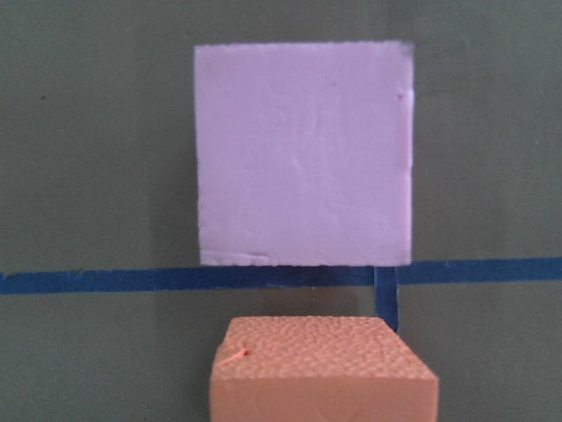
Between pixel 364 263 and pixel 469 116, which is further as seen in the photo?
pixel 469 116

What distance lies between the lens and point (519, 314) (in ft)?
0.57

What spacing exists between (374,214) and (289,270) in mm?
68

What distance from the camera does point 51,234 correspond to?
0.18m

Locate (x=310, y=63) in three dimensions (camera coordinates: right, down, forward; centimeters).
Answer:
(0.8, -4.1, 11.3)

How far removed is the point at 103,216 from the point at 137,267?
0.03 metres

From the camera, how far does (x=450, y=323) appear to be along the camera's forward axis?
0.17 metres

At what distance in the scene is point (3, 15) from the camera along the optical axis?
173 millimetres

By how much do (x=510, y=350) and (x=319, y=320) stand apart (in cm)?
8.9

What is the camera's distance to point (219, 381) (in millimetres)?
107

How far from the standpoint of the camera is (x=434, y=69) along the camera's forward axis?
168 millimetres

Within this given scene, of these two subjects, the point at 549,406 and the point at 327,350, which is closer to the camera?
the point at 327,350

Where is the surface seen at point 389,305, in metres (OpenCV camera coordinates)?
(0.046, 0.039, 0.175)

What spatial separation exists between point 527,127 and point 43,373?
0.23 meters

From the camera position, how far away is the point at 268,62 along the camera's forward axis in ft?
0.37

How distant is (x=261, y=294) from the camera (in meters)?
0.18

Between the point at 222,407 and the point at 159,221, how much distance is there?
9.2 centimetres

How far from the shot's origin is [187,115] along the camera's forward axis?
0.568 ft

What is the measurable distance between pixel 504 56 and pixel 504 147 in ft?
0.12

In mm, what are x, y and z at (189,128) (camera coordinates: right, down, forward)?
(-39, -36, 173)
